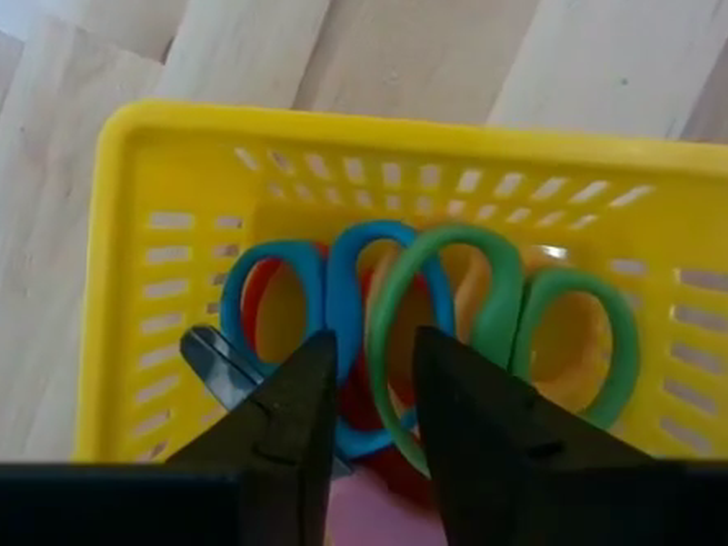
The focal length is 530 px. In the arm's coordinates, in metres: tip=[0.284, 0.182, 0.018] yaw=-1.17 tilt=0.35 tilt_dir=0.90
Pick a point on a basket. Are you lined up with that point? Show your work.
Basket: at (175, 170)
Going straight down, the gripper lands at: (375, 349)
Error right in the image ≈ -0.038 m
Error up in the image ≈ 0.036 m
Image right, in the arm's axes = (cos(yaw), sin(yaw)) = (cos(-1.17), sin(-1.17)) = (0.390, -0.921)
Image up, in the arm's axes = (-sin(yaw), cos(yaw)) = (0.921, 0.390)
Move = error right · image right + error up · image up = -0.038 · (0.390, -0.921) + 0.036 · (0.921, 0.390) = (0.018, 0.049) m
Target = tip + move = (0.284, 0.182) + (0.018, 0.049) = (0.302, 0.231) m
Distance to move = √(0.018² + 0.049²) = 0.052 m
Lined up (within 0.02 m)? 0.052 ≥ 0.02, so no
